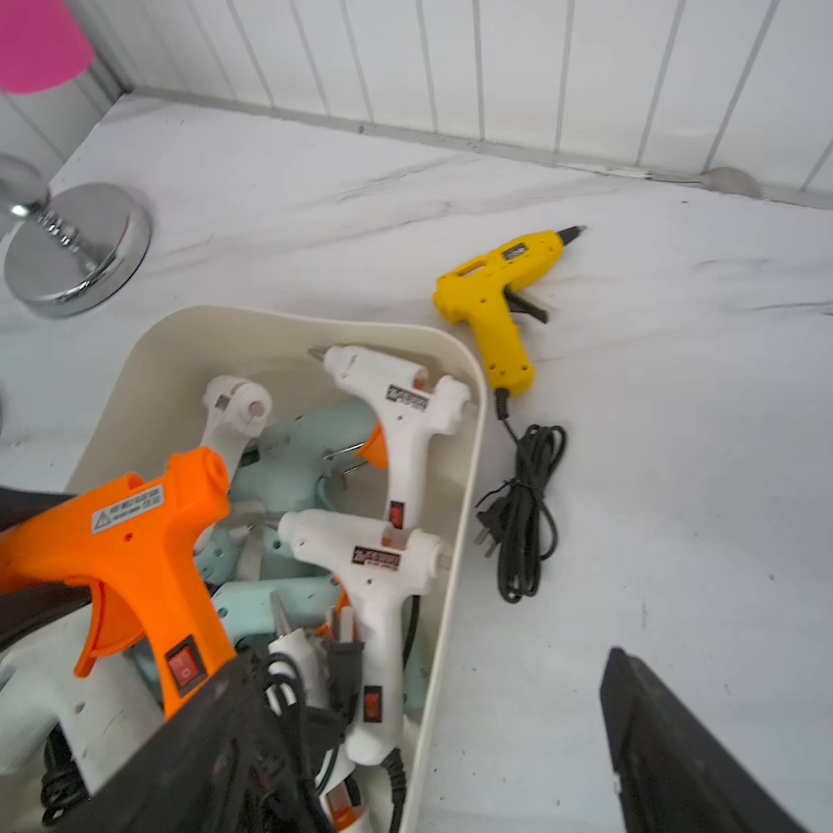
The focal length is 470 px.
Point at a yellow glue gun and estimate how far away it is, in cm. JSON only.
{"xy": [476, 296], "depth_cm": 36.6}
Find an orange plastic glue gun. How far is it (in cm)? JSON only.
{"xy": [115, 542], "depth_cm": 18.0}
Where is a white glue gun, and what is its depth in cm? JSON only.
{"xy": [416, 414], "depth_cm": 28.5}
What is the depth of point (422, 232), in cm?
43.7
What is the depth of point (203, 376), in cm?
36.0
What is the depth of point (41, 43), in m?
0.378
